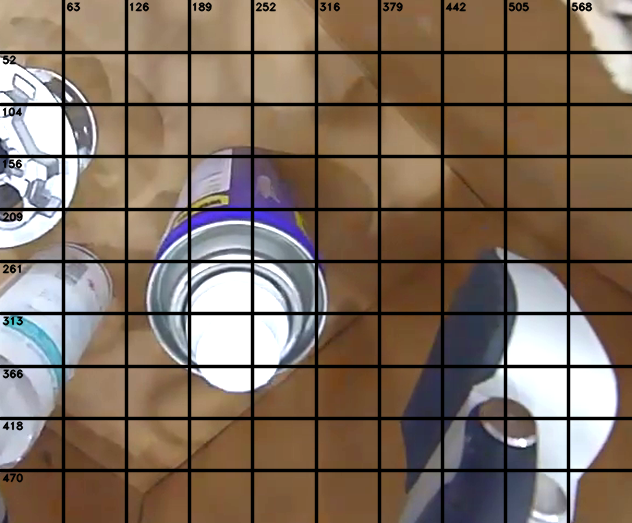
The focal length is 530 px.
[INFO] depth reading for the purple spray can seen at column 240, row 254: 0.111 m
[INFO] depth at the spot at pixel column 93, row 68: 0.181 m
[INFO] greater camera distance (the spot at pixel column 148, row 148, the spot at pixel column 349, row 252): The spot at pixel column 349, row 252
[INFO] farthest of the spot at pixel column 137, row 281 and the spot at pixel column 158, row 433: The spot at pixel column 158, row 433
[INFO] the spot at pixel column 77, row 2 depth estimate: 0.171 m
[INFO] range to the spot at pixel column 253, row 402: 0.252 m
